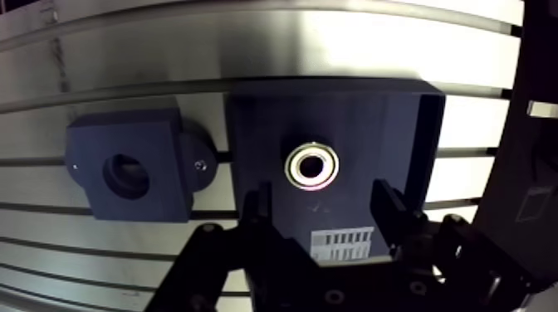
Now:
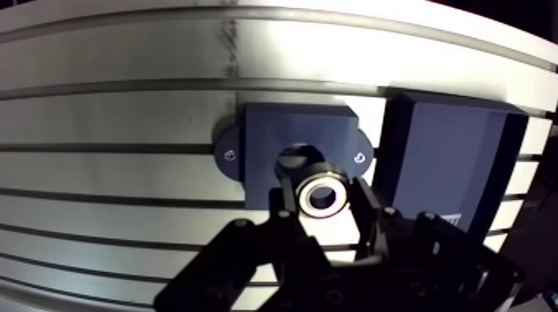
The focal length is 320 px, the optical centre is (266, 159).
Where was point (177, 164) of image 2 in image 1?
[49, 176]
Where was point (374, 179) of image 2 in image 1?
[233, 187]
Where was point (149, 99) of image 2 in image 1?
[16, 120]
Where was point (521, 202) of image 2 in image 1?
[474, 206]
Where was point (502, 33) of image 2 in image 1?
out of view
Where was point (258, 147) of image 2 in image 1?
[84, 160]
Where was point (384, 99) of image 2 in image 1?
[220, 94]
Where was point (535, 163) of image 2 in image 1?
[492, 158]
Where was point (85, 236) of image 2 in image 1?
[8, 239]
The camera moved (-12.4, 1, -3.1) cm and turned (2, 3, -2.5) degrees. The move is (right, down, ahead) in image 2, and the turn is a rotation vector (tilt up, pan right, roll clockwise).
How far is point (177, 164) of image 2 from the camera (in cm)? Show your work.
Same point in image 1: (49, 176)
Lens distortion: too large to triangulate
Depth ≈ 24.1 cm
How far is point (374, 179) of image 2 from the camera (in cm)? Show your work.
Same point in image 1: (233, 187)
Lens distortion: small
With the camera's turn undone = (233, 187) rotated by (-2, -3, 2.5) degrees = (214, 197)
Parallax in x = 214 - 374 = -160 px
Pixels from centre = 214 - 266 = -52 px
Depth = (focal length × move right - pixels from centre × move ahead) / parallax = (320 × (-12.4) - (-52) × (-3.1)) / (-160) = (-3968 - 161.2) / (-160) = -4129.2 / (-160) = 25.8 cm
